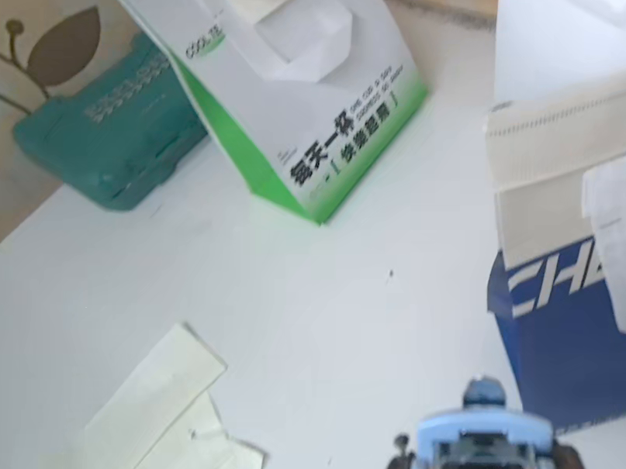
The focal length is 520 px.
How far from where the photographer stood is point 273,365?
494 mm

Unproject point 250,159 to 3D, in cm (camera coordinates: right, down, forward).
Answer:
(-5.4, -7.0, 54.5)

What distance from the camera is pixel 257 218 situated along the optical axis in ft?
1.97

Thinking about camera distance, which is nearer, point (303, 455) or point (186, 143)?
point (303, 455)

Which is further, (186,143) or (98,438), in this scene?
(186,143)

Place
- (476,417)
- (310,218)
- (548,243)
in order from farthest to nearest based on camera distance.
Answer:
(310,218)
(548,243)
(476,417)

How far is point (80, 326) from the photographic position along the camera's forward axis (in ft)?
2.00

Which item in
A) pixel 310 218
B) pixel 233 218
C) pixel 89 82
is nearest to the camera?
pixel 310 218

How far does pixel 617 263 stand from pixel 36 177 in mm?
729

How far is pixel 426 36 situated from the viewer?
0.67 metres

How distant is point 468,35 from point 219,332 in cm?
44.2

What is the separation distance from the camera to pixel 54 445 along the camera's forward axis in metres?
0.54

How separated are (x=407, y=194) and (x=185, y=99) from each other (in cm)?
29.6

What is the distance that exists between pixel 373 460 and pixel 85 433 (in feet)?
0.85

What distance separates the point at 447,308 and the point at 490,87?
270 mm

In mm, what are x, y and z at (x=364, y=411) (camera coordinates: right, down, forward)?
(45, 132, 437)

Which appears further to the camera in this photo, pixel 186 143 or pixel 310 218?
pixel 186 143

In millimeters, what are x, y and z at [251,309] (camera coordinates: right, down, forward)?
(-50, 64, 538)

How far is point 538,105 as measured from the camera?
194 millimetres

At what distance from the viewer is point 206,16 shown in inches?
18.40

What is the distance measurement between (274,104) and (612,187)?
1.134ft

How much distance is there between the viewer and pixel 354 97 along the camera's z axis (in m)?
0.55

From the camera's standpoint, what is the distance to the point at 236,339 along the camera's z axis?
52.5 cm
